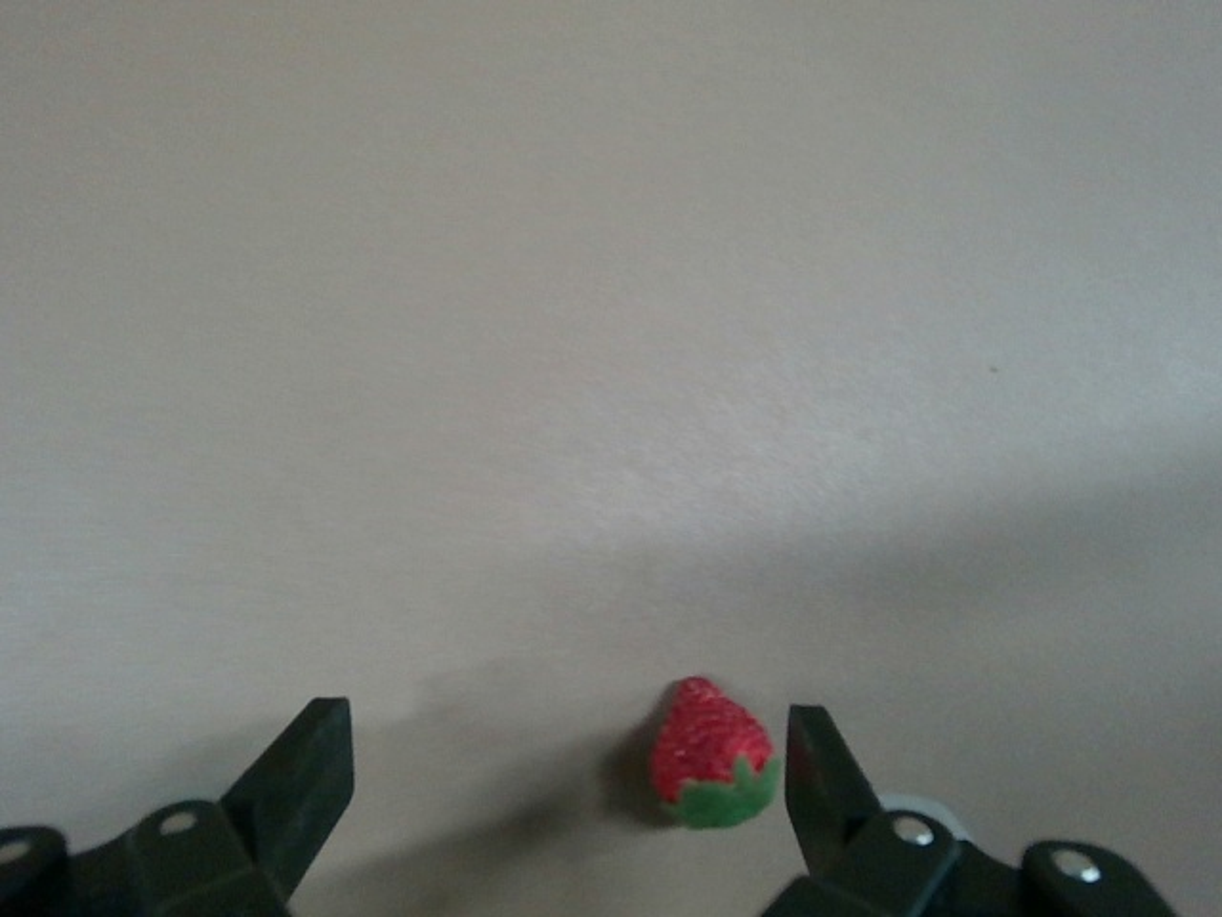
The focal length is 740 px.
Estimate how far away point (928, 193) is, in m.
0.264
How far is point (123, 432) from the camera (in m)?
0.183
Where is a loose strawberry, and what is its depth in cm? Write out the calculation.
Position in the image: (711, 755)
Endpoints: (688, 826), (738, 704)
Span in the image = √((738 − 688)² + (826 − 704)²) = 132 px
Actual span ≈ 3.2 cm
Depth = focal length × actual span / span in the image = 740 × 3.2 / 132 = 17.9 cm
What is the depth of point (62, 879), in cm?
9.8
